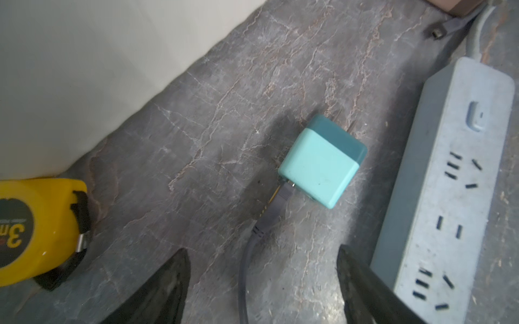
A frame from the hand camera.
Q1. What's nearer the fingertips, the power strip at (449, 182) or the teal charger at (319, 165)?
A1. the teal charger

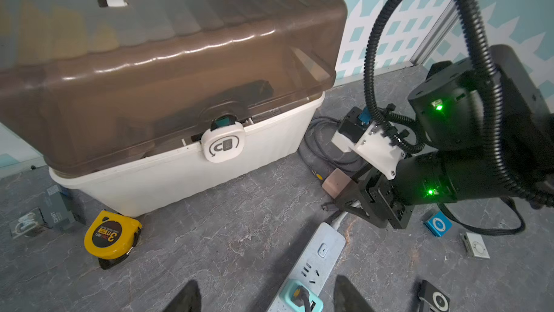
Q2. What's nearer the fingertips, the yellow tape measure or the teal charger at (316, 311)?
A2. the teal charger

